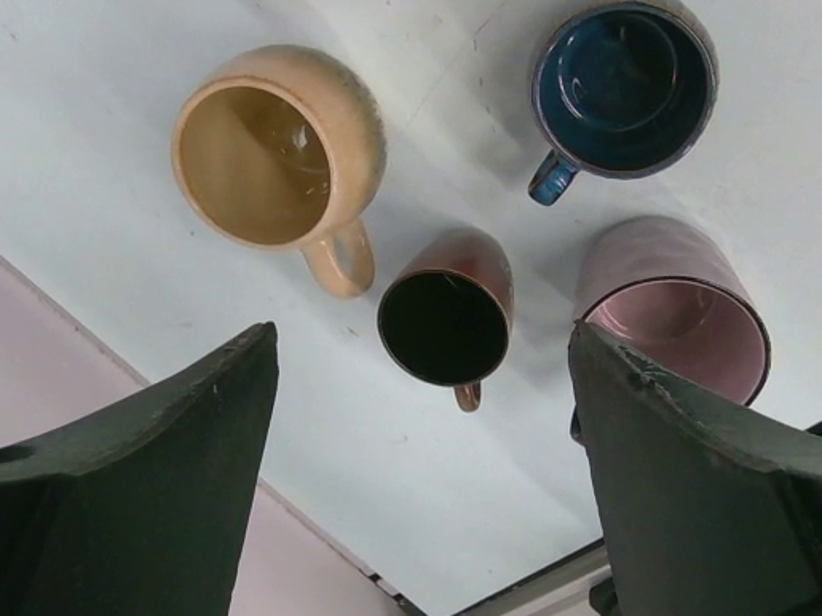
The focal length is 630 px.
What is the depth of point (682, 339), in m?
0.355
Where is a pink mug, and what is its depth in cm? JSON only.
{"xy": [701, 311], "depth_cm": 35.0}
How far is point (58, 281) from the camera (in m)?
0.475
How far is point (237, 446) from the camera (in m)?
0.116
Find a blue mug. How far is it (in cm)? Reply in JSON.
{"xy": [626, 72], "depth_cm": 31.6}
